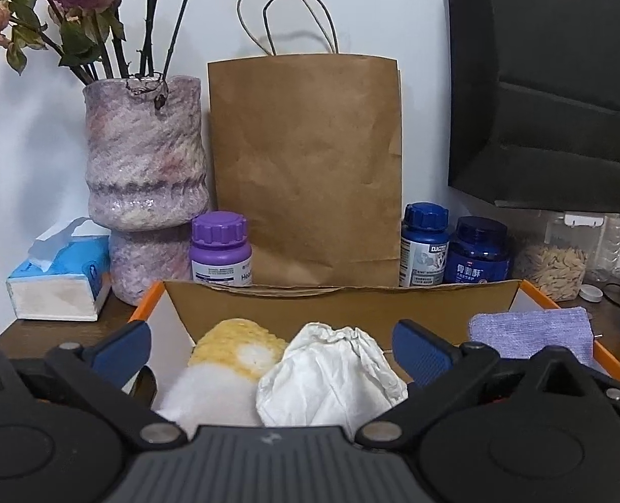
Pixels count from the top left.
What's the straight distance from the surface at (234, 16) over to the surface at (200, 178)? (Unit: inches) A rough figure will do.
8in
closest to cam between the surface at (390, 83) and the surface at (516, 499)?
The surface at (516, 499)
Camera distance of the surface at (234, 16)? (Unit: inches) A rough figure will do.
15in
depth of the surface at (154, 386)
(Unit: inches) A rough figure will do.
9in
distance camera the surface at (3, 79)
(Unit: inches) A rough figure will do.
14in
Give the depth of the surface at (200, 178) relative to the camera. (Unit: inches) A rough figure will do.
15in
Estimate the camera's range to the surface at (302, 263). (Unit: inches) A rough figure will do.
16in
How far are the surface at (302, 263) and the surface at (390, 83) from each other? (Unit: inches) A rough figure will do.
8in
